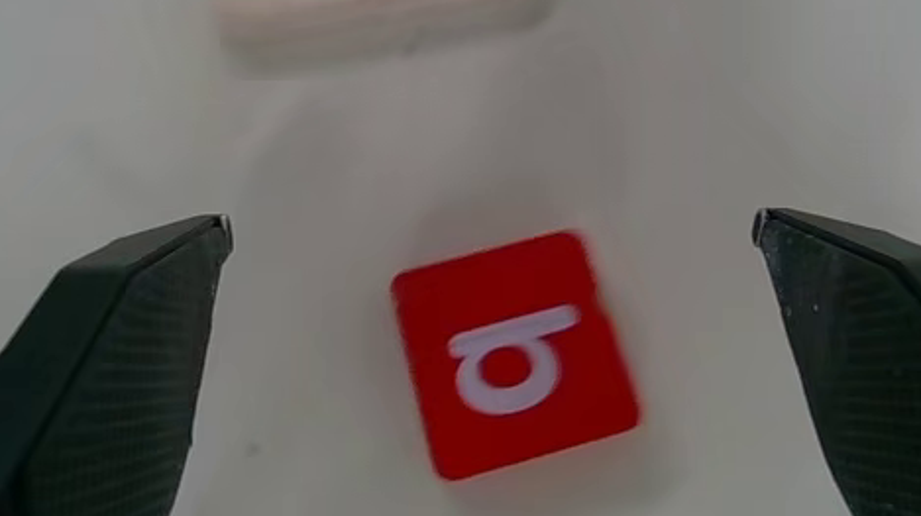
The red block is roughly 0.032m across.
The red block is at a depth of 0.121m.
